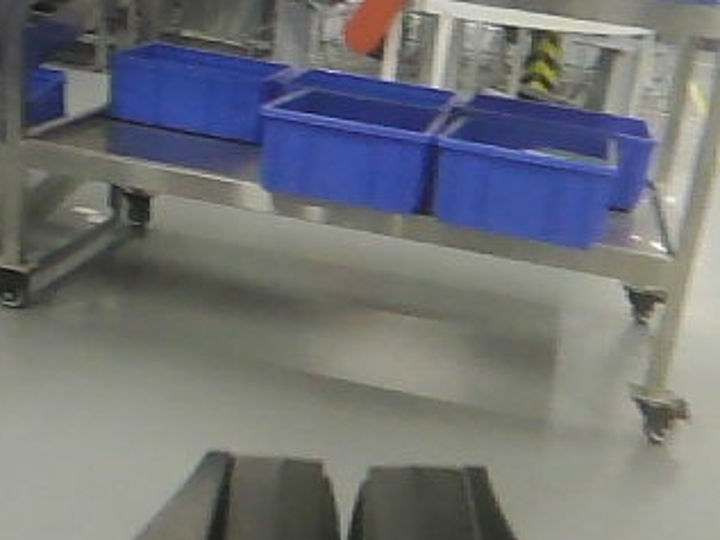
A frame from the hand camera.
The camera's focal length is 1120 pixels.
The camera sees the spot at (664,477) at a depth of 2.24 m.
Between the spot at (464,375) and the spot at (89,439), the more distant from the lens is the spot at (464,375).
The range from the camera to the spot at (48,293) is 2.60 m.
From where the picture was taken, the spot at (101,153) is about 2.32 m away.
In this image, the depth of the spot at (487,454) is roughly 2.18 m.
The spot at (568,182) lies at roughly 2.11 m from the camera.
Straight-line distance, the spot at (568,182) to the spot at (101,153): 0.96 m.
